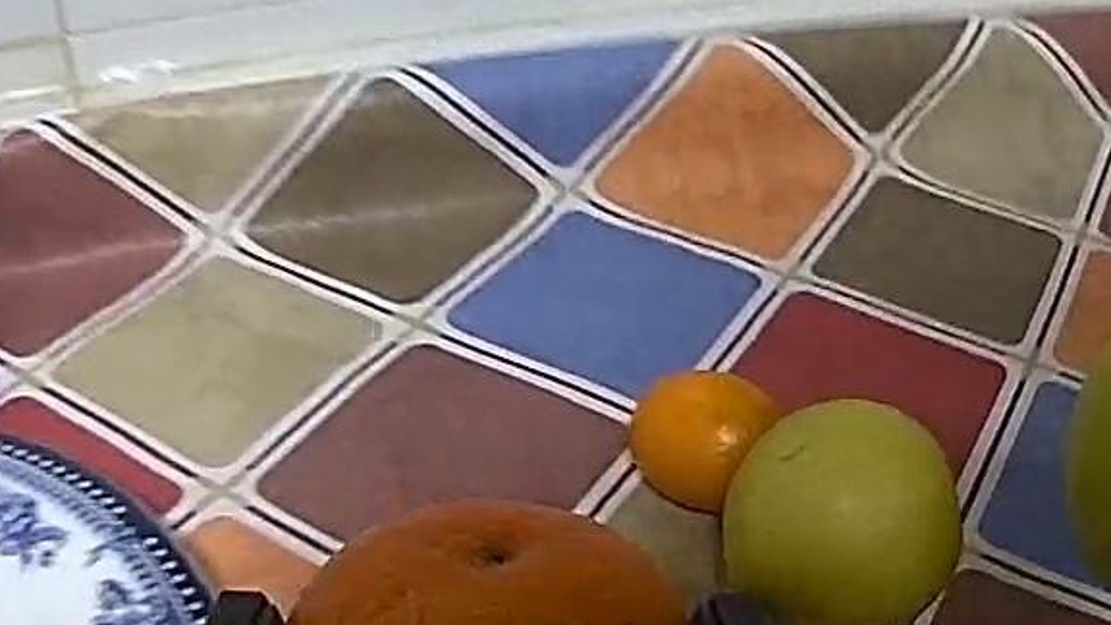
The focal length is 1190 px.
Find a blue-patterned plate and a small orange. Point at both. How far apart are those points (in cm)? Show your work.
Blue-patterned plate: pixel (114, 554), depth ~ 24.5 cm
Small orange: pixel (697, 434), depth ~ 25.6 cm
Difference in the image plane ~ 12.9 cm
Depth difference = 25.6 - 24.5 = 1.1 cm
Straight-line distance = sqrt(difference in the image plane**2 + depth difference**2) = sqrt(12.9**2 + 1.1**2) = 12.9 cm
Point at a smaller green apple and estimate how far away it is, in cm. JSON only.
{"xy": [841, 521], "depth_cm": 21.6}
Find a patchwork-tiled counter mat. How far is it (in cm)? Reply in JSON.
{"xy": [461, 361], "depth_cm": 31.3}
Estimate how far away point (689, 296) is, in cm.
33.4
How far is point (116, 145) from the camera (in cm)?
33.8
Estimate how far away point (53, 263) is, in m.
0.344
